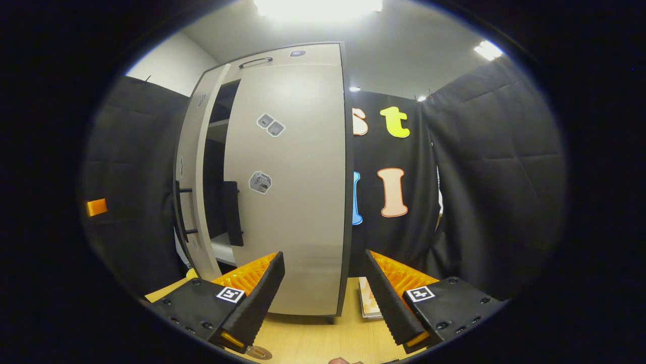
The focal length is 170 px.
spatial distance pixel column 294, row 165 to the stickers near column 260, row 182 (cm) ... 7.6
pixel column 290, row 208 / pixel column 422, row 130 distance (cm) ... 105.2
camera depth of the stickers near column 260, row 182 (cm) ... 29.0
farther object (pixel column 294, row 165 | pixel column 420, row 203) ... pixel column 420, row 203
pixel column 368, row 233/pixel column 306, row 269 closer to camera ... pixel column 306, row 269
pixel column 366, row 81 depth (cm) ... 106.3
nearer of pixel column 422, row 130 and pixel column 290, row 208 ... pixel column 290, row 208
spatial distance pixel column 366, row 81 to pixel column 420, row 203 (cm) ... 117.3
